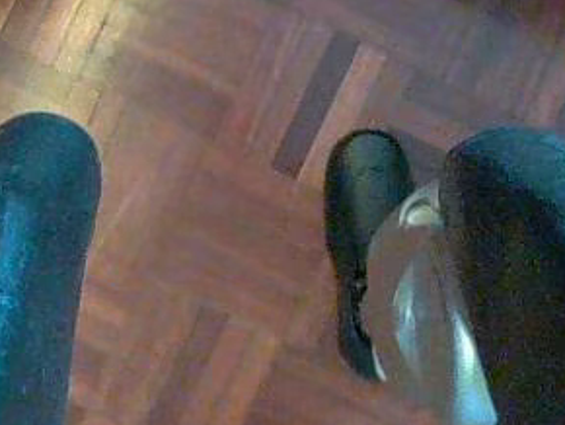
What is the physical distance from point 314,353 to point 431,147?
197mm

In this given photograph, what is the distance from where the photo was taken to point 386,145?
0.642 metres

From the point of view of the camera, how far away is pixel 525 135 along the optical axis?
96 millimetres

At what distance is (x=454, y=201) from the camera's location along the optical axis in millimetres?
106

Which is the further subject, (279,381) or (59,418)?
(279,381)

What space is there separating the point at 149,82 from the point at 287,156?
130mm

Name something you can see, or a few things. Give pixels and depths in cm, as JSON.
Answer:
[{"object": "parquet floor", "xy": [156, 41], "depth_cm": 63.4}]

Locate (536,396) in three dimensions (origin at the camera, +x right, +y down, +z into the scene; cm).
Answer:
(2.5, 1.8, 8.5)

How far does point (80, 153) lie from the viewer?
0.298 ft

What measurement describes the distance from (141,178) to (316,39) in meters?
0.185

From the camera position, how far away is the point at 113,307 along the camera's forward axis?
66.3 centimetres

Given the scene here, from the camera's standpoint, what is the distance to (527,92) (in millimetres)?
658

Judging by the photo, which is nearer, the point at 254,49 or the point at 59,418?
the point at 59,418

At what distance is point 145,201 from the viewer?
0.652 m

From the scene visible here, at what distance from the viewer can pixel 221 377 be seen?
677 mm

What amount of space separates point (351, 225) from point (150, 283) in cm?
17.7

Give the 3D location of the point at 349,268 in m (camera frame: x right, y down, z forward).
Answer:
(0.049, 0.042, 0.618)
